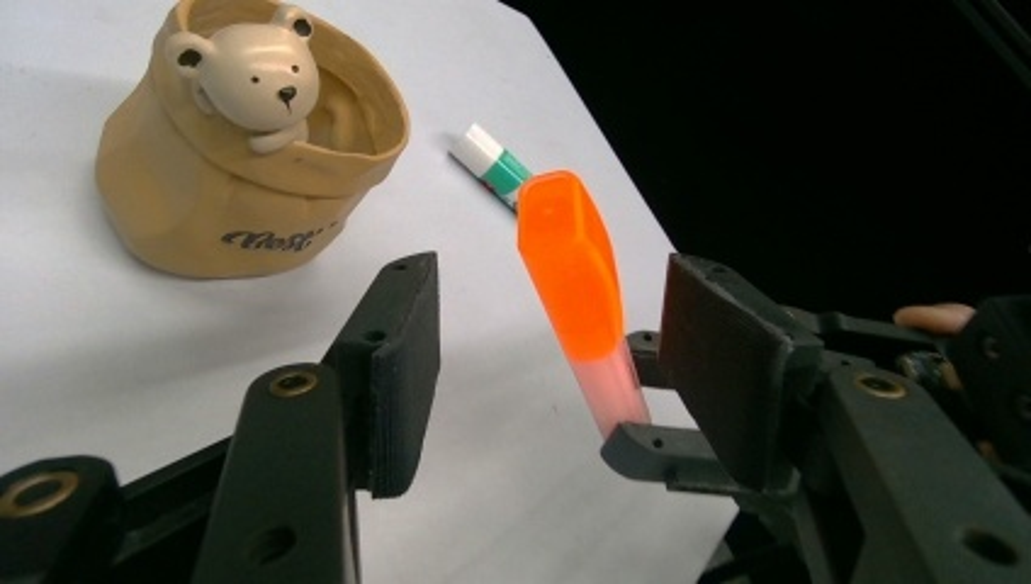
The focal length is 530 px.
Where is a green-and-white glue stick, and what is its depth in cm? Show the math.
Location: (492, 166)
Opposite edges: (477, 177), (503, 147)
Span in the image = √((503 - 477)² + (177 - 147)²) = 40 px
True span ≈ 2.4 cm
Depth = focal length × true span / span in the image = 530 × 2.4 / 40 = 31.8 cm
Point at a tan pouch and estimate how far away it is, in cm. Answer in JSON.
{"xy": [244, 183], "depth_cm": 15.6}
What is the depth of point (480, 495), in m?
0.228
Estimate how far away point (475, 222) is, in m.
0.323
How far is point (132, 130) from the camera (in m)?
0.162
